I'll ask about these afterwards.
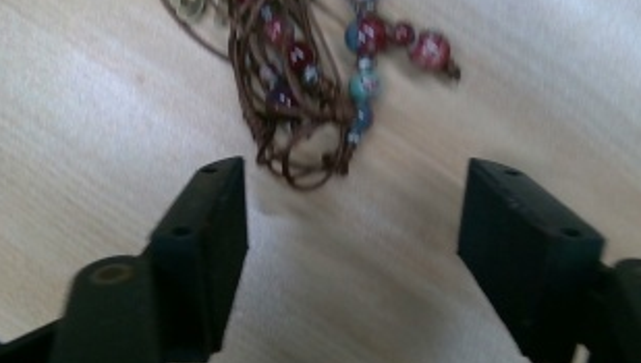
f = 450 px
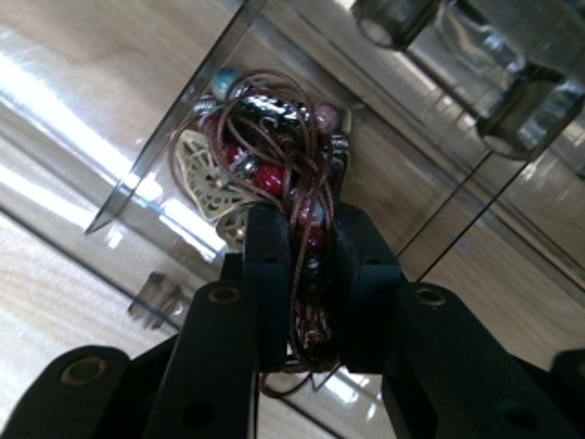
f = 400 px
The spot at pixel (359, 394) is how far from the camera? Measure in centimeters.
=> 13.1
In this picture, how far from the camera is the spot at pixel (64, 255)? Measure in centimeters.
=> 11.3
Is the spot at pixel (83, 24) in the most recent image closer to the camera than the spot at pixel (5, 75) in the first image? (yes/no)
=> yes
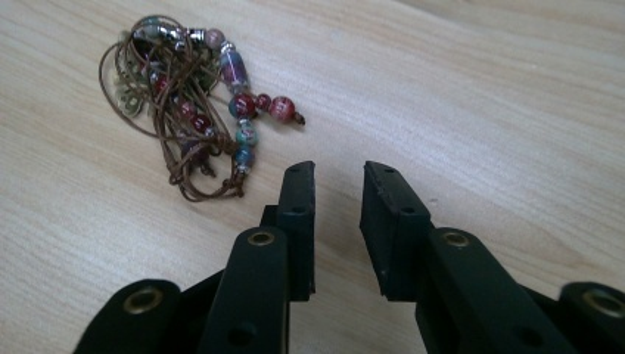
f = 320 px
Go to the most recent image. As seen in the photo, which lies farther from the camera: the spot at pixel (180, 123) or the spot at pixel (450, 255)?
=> spot at pixel (180, 123)
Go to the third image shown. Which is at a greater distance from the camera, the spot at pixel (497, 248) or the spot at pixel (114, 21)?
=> spot at pixel (114, 21)
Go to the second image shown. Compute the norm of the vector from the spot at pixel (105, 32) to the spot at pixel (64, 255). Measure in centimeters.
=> 6.4
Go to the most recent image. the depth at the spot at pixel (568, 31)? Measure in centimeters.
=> 13.5
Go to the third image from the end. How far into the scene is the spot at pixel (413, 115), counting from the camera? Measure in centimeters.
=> 11.5
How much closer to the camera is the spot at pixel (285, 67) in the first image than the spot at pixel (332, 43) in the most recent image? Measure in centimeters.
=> 2.6
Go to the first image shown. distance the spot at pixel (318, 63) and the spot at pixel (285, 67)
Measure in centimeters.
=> 0.9
